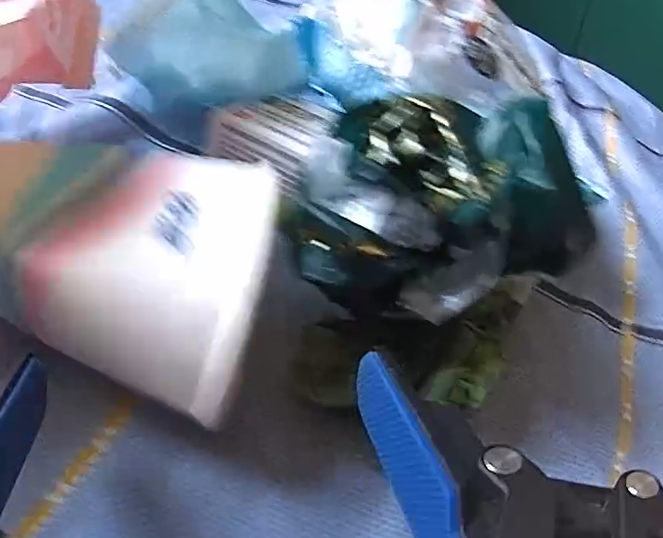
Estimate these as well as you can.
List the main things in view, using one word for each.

wrapper, carton, plastic, cloth, gripper

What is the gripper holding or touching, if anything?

The gripper's blue-tipped fingers are open and don't appear to be holding anything.

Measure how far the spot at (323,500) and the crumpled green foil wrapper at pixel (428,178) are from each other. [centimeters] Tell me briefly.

It's about 8.9 centimetres.

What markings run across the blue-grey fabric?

The fabric has yellow stripes and thin dark lines with white edges running across it.

